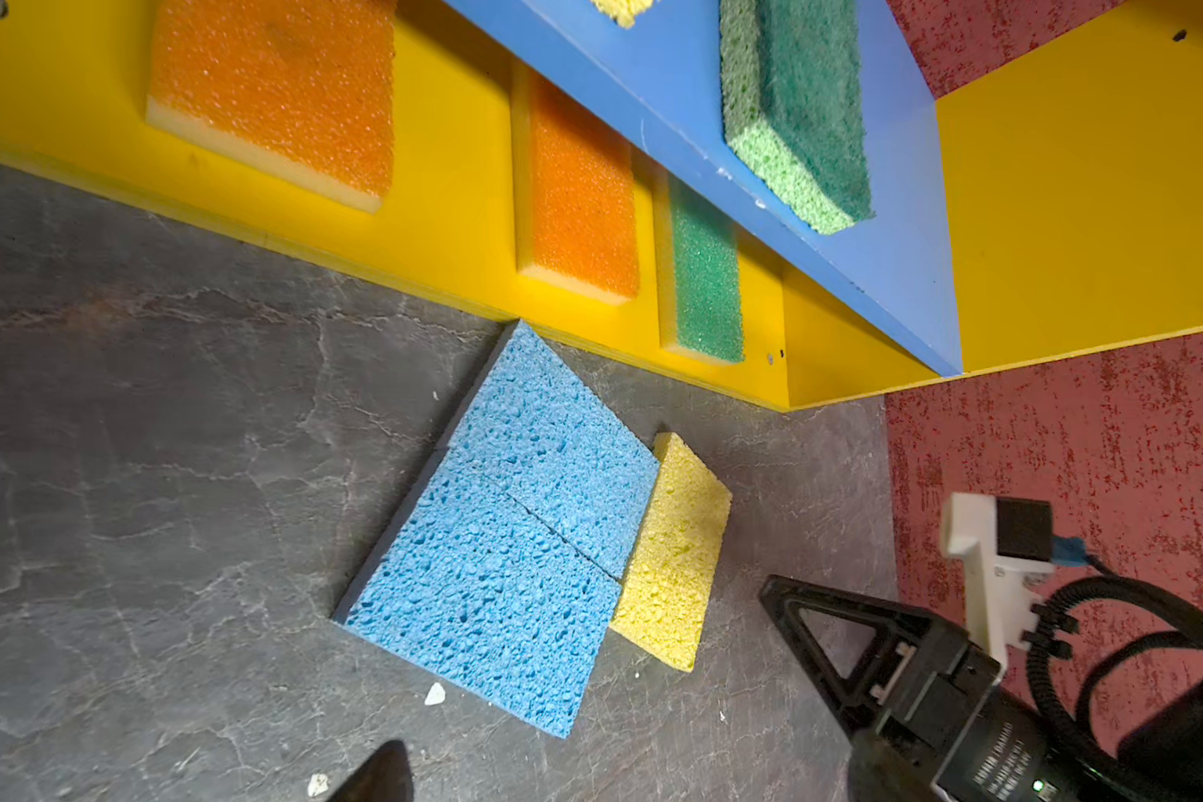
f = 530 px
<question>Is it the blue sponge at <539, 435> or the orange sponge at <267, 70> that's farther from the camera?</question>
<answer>Probably the blue sponge.</answer>
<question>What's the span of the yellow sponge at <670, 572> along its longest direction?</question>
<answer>around 12.0 cm</answer>
